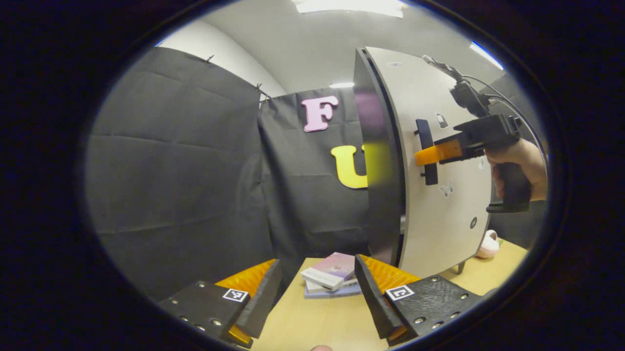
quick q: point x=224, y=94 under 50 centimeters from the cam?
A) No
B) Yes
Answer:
A)
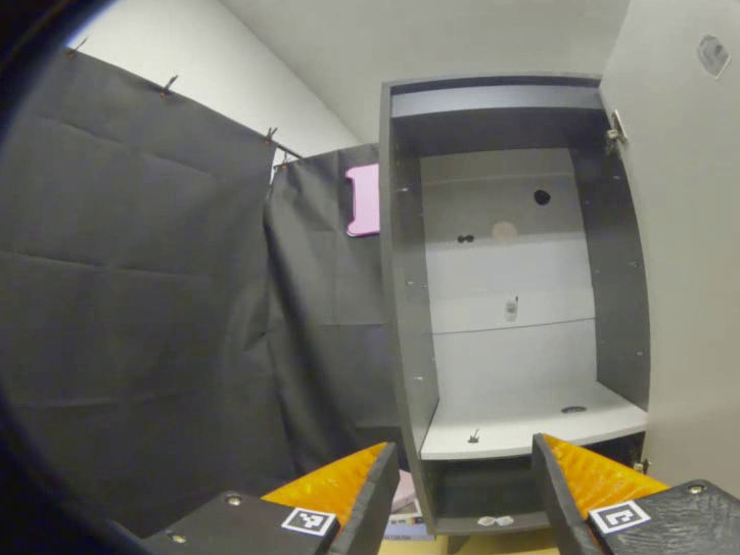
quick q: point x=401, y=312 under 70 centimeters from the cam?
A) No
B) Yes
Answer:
B)
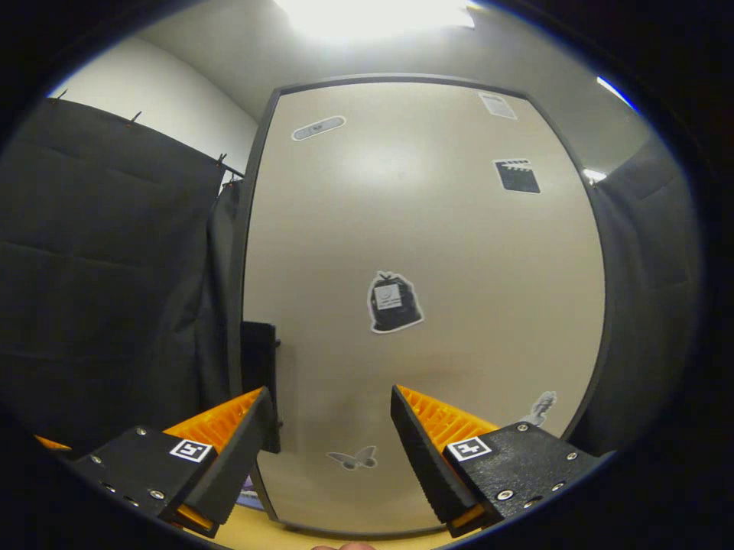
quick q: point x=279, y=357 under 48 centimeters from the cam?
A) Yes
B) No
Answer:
A)
